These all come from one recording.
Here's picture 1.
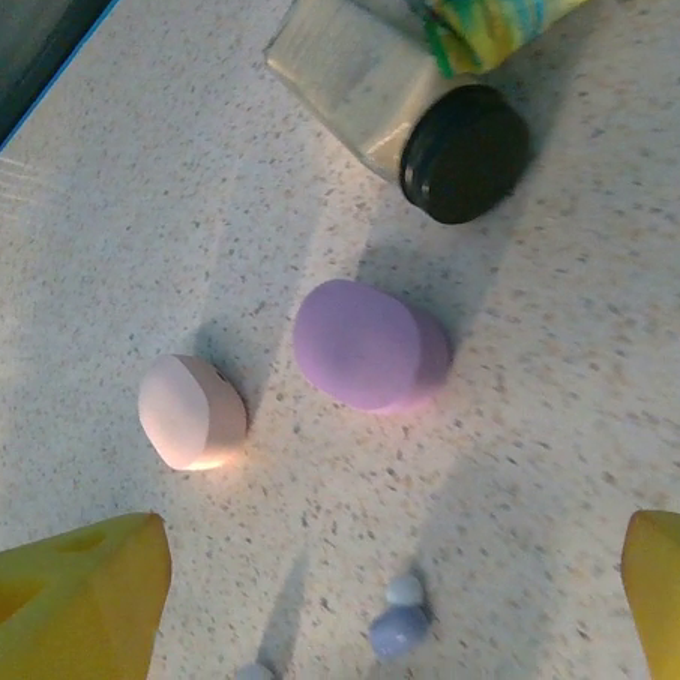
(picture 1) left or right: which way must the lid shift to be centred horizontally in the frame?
left
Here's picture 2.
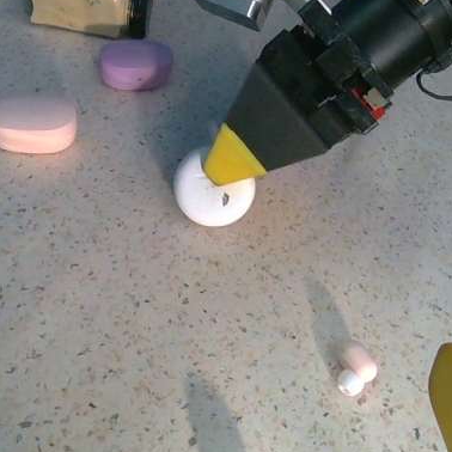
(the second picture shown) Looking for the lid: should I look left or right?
left
